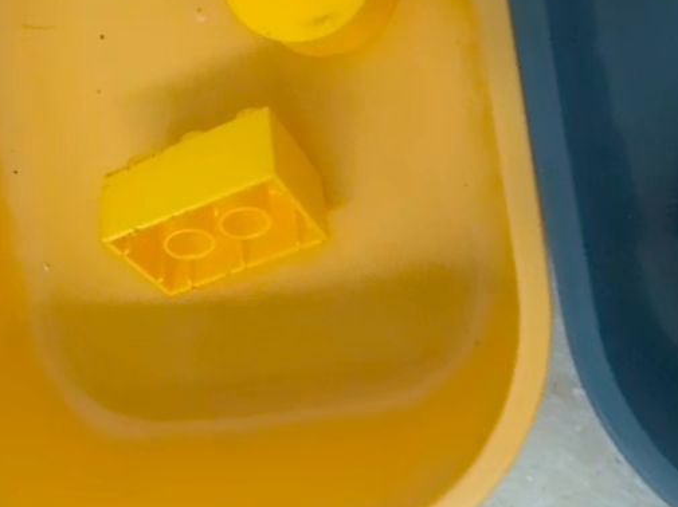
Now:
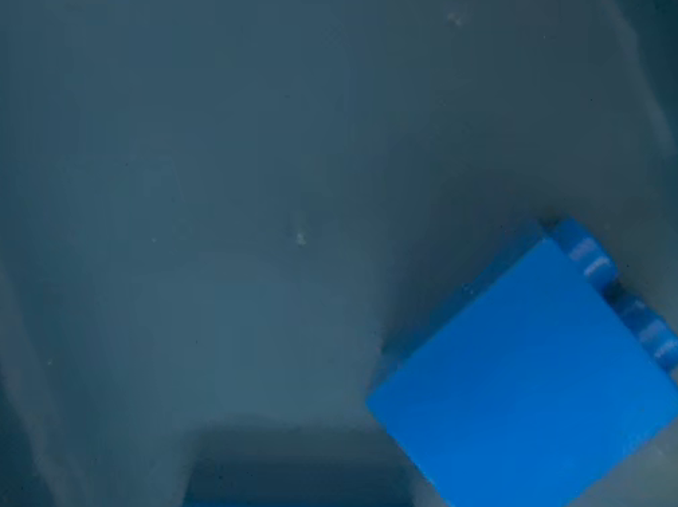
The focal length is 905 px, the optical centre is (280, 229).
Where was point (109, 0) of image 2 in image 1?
out of view
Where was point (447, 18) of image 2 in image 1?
out of view
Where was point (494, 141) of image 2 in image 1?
out of view
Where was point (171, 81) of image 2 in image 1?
out of view
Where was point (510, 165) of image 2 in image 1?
out of view
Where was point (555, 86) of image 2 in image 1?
out of view
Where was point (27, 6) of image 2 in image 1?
out of view
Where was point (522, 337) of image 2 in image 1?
out of view
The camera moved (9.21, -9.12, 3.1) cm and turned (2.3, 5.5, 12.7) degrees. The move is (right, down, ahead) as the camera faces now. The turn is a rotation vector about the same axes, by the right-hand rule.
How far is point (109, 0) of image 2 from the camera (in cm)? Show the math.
Match in image 1: out of view, so can't triangulate
Estimated depth ≈ 18.1 cm
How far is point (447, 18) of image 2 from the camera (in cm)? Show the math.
Match in image 1: out of view, so can't triangulate
Estimated depth ≈ 16.7 cm
